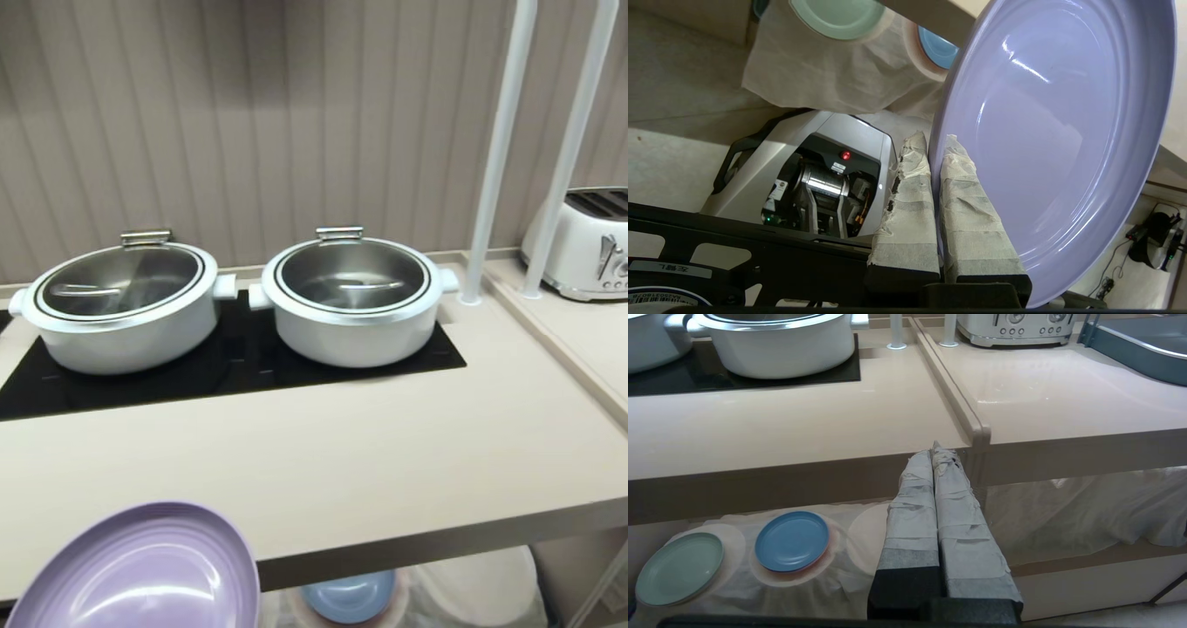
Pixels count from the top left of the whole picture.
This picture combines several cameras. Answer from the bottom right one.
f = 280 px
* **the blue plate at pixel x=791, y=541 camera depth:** 78.2 cm.
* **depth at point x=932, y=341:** 74.4 cm.
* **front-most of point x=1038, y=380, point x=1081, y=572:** Point x=1038, y=380.
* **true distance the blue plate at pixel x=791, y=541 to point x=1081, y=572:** 84.7 cm.
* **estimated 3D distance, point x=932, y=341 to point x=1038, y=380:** 29.4 cm.
